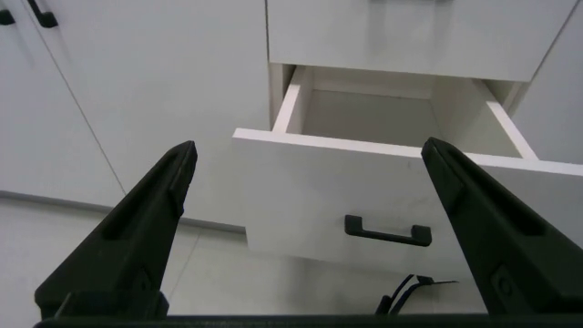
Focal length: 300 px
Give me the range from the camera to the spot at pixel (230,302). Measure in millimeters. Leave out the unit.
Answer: 696
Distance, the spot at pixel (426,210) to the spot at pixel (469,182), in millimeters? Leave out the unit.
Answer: 251
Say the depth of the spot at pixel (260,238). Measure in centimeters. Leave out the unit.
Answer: 40.7
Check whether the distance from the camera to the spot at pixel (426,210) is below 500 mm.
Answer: yes
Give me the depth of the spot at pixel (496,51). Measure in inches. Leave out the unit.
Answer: 15.3
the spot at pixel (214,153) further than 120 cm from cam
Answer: no
